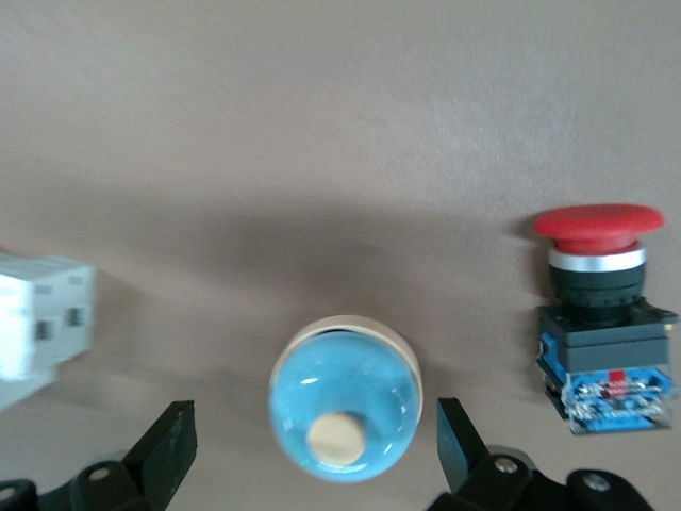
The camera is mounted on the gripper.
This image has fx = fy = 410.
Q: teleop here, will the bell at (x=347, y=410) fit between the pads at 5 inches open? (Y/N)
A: Y
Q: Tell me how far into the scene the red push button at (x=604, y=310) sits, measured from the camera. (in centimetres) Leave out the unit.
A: 13.9
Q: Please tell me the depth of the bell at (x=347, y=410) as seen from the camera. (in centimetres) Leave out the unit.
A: 14.3
